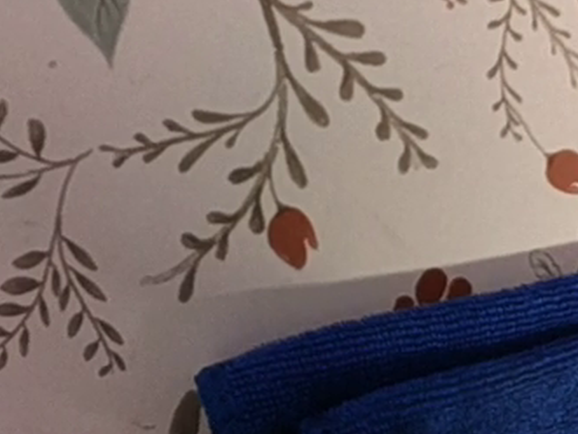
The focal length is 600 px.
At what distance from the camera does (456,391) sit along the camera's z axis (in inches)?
3.75

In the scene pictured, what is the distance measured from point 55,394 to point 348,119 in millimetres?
71

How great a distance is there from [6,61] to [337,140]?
59 millimetres

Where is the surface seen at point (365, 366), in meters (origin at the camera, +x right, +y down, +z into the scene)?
(0.013, 0.025, 0.097)

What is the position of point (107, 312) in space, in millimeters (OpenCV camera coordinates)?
(-31, 16, 98)

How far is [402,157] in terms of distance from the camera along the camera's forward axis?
103 mm

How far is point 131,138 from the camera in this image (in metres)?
0.10

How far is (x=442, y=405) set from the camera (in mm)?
95

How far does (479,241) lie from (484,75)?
0.03 metres

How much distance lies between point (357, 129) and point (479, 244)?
32 mm

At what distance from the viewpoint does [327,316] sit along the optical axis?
104 mm

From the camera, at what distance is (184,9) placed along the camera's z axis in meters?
0.10

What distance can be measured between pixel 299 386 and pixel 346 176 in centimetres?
3.6

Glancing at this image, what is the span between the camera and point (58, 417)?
0.10 m

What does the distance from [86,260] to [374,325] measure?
0.05 metres

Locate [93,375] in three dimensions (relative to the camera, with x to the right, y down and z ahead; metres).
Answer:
(-0.035, 0.028, 0.098)

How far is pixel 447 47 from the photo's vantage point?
103mm

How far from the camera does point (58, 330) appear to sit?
0.317ft
